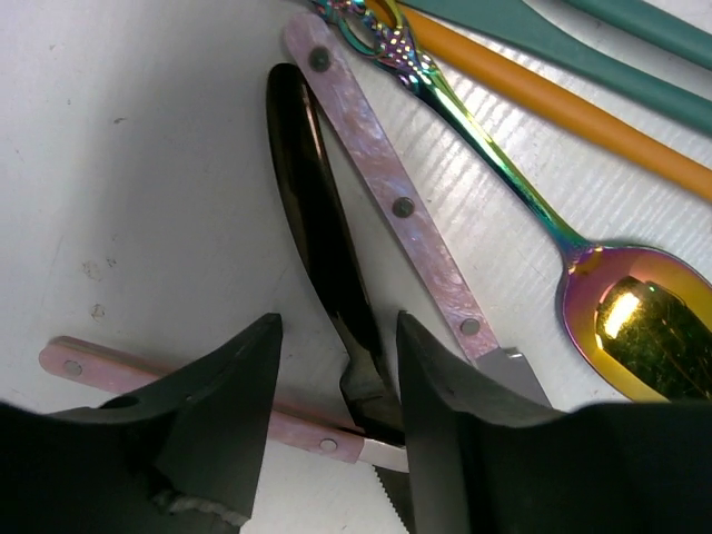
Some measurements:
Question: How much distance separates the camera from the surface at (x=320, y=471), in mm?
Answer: 176

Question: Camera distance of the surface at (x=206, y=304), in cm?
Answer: 14.7

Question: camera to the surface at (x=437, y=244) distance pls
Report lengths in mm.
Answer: 137

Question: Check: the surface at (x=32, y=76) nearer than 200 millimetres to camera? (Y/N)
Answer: Y.

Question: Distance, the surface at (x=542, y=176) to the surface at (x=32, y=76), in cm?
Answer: 14.9

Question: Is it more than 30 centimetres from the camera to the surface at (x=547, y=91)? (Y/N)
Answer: N.

